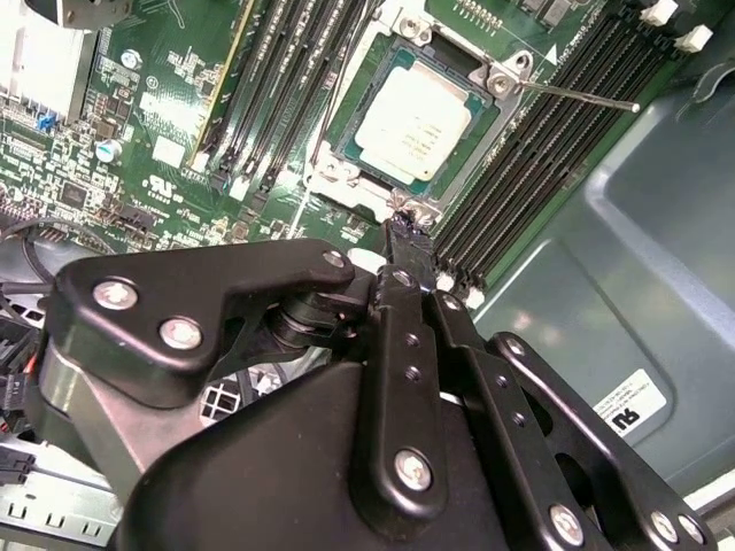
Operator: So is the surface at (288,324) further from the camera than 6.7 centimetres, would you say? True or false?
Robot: true
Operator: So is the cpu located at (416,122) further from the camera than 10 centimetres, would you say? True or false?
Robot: true
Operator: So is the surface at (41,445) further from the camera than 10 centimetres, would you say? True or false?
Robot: true
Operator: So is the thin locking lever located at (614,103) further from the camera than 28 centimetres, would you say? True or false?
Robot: false
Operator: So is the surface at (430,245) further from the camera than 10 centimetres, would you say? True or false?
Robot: true
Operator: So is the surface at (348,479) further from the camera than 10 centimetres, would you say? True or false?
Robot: false
